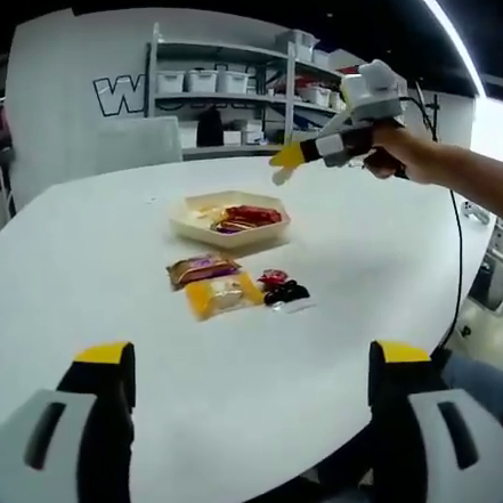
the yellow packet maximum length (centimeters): 7
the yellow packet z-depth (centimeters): 25
